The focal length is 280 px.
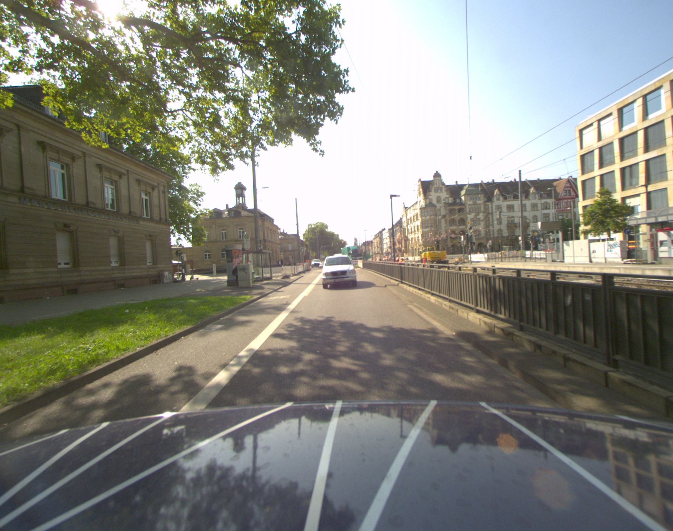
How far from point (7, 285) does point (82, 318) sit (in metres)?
8.73

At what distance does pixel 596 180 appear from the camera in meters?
38.0

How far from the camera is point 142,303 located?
1273 centimetres

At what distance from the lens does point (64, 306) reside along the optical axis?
12.3 metres

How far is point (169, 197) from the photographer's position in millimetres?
25697

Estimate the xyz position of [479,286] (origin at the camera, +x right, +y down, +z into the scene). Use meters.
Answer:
(2.78, 0.40, 5.37)

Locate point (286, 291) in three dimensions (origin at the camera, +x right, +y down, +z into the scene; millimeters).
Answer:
(-2882, 1492, 16217)

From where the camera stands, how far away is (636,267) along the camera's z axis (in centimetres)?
1415

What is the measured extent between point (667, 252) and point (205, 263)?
57161mm

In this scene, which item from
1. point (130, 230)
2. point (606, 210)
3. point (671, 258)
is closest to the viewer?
point (671, 258)

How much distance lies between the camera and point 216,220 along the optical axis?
173 ft

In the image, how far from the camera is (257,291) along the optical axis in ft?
52.8

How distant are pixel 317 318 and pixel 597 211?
37463 millimetres

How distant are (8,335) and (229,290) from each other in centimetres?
999

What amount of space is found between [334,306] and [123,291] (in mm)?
16673

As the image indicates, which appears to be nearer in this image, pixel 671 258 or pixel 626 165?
pixel 671 258

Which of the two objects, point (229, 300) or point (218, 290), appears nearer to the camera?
point (229, 300)

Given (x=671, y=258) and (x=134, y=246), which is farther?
(x=134, y=246)

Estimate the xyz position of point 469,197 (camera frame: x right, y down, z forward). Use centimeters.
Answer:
(3758, -1938, 7810)

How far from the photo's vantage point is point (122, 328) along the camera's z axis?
293 inches

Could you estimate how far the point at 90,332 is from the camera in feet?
23.5

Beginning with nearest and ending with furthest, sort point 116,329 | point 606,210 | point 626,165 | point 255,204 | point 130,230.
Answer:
1. point 116,329
2. point 130,230
3. point 255,204
4. point 606,210
5. point 626,165

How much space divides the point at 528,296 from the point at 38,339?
1004 cm
